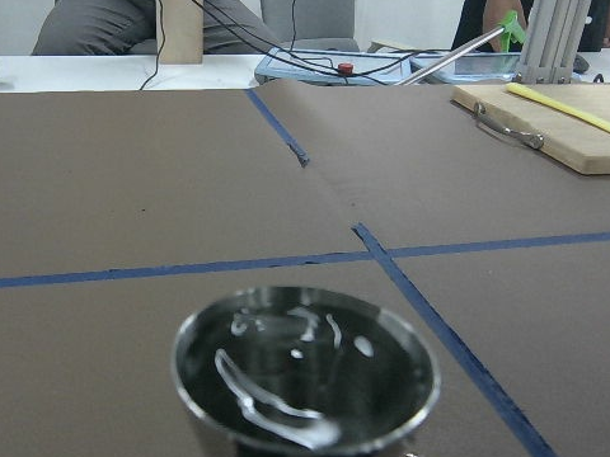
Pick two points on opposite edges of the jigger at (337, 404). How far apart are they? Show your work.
Actual size ≈ 6.3 cm
Edge pixels: (186, 404), (432, 404)
Apparent size = 432 − 186 = 246 px
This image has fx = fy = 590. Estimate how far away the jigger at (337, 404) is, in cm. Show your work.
Depth = focal length × actual size / apparent size = 590 × 6.3 / 246 = 15.1 cm
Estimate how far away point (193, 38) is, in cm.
127.1
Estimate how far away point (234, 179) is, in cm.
47.6
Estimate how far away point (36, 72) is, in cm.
118.2
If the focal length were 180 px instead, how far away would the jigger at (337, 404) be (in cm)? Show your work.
Depth = focal length × actual size / apparent size = 180 × 6.3 / 246 = 4.6 cm
